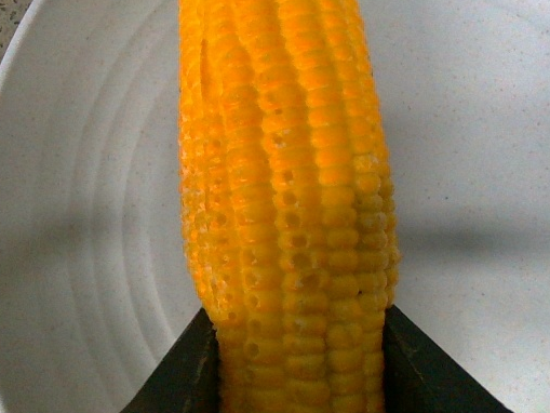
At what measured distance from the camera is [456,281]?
4.83 inches

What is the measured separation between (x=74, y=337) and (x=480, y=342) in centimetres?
11.2

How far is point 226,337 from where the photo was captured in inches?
3.08

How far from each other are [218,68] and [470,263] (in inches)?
3.48

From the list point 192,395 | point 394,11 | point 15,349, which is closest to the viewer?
point 192,395

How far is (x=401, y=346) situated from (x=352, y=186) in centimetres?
3.1

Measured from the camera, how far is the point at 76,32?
0.108m

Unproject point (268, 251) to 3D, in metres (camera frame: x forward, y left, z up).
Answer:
(0.076, 0.001, -0.008)

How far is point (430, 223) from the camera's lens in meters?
0.124

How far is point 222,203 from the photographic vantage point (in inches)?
3.10

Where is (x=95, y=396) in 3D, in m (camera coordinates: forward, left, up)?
(0.113, 0.048, -0.051)

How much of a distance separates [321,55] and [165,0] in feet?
0.190

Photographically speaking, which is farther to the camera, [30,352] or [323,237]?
[30,352]

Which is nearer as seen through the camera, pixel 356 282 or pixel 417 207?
pixel 356 282

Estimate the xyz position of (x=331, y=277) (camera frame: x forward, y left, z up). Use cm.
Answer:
(7.8, -1.0, -1.3)

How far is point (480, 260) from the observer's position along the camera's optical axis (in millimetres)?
123

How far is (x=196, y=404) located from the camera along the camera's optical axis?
67 millimetres

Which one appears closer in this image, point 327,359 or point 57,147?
point 327,359

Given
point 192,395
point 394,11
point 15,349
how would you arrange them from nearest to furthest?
point 192,395 < point 15,349 < point 394,11

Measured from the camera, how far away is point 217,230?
7.9 cm

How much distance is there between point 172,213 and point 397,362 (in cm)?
7.2

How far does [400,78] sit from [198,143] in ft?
0.231

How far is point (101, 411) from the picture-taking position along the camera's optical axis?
0.112 meters
